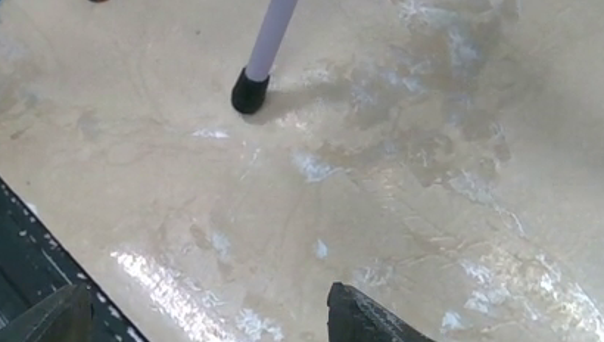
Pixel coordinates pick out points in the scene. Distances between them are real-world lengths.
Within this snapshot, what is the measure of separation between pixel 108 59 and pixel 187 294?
0.574 feet

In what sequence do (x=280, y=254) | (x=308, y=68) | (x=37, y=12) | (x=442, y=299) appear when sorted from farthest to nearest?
(x=37, y=12) > (x=308, y=68) > (x=280, y=254) > (x=442, y=299)

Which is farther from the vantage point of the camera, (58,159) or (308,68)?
(58,159)

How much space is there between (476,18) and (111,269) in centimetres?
25.7

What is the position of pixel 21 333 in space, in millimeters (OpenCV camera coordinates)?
(-49, 28, 104)

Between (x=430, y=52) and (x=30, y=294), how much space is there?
0.938ft

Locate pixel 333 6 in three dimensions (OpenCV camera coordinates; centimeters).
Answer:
(1.7, -9.7, 39.8)

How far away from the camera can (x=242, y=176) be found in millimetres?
381

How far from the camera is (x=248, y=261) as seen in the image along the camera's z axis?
1.196 feet

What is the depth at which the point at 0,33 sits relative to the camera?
0.467m

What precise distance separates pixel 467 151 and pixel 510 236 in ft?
0.163

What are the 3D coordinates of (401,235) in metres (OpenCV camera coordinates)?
(0.051, 0.035, 0.348)

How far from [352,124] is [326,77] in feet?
0.113

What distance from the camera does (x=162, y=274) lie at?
37.5cm

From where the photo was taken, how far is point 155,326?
367 millimetres

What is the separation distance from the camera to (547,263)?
326mm

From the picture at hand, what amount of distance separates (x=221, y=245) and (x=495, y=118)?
164 mm

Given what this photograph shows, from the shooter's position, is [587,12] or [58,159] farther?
[58,159]

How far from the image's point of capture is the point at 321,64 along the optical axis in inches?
15.30

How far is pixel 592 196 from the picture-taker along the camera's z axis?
330 mm

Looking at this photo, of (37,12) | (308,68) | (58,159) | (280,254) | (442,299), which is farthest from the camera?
(37,12)

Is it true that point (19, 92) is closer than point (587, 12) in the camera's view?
No

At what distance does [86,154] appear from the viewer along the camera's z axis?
41.5 centimetres
